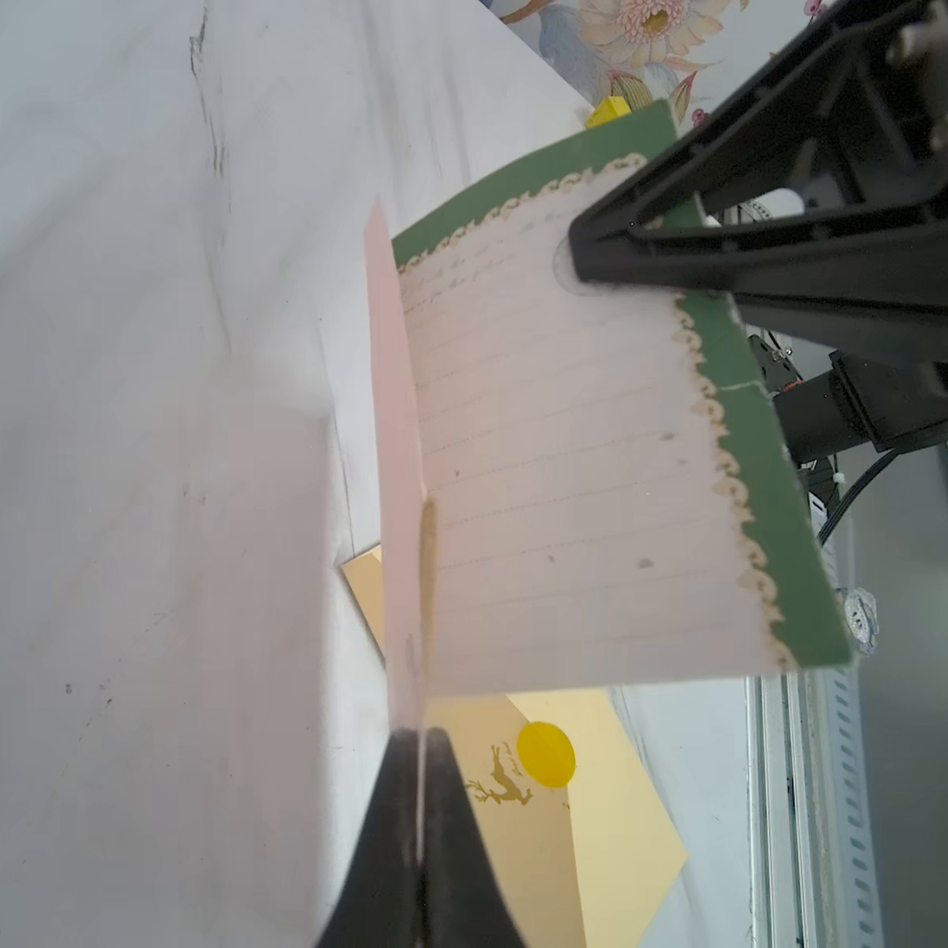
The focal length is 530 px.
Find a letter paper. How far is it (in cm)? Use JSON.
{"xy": [558, 491], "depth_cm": 11.8}
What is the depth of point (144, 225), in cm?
26.3
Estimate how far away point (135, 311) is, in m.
0.246
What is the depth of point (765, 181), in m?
0.123
